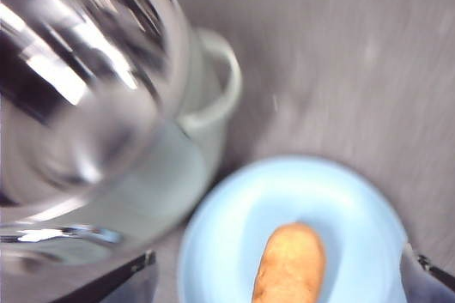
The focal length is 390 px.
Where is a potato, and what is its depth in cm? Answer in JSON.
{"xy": [288, 279], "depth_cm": 29.8}
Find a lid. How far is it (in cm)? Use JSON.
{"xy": [77, 103], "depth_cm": 40.3}
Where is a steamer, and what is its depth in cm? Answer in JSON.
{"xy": [172, 179], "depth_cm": 30.0}
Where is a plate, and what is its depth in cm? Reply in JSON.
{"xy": [368, 239], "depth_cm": 35.5}
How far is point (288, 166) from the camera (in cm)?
36.6
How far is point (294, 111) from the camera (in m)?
0.410
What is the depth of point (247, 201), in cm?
36.9
